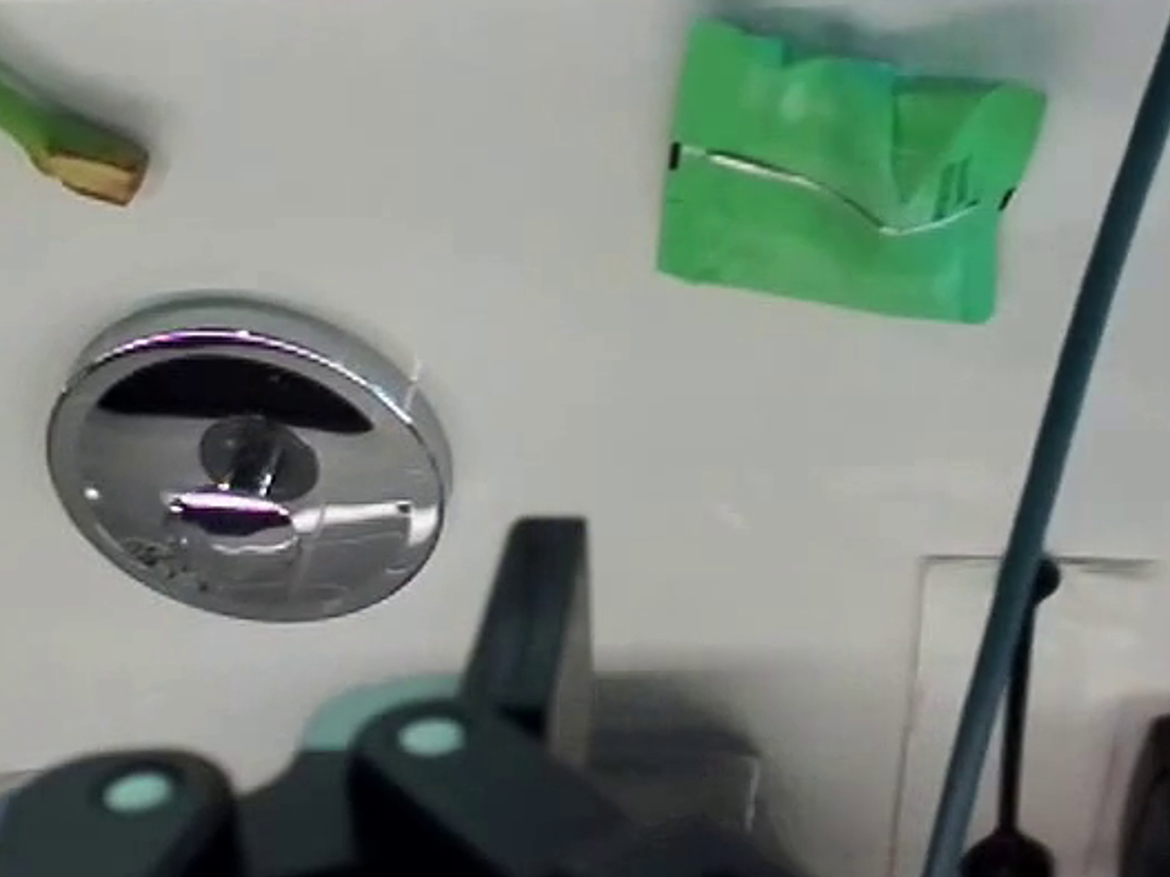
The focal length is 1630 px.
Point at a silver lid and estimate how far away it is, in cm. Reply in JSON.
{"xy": [251, 465], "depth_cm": 51.9}
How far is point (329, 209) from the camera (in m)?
0.479
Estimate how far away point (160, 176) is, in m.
0.474
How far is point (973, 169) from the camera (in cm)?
43.8
